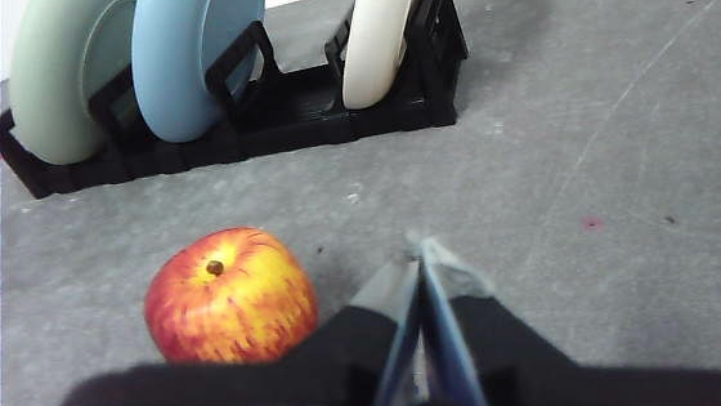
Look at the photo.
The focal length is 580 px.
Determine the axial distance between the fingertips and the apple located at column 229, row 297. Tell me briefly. About 8.6 cm along the axis.
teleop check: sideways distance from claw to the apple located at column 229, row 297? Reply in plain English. Roughly 7.9 cm to the left for the apple located at column 229, row 297.
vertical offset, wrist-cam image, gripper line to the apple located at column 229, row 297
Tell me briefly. Looks like 7.5 cm down.
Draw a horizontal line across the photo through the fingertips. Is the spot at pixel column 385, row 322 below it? Yes.
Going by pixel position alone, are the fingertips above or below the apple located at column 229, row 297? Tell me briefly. The fingertips appear above the apple located at column 229, row 297 in the camera image.
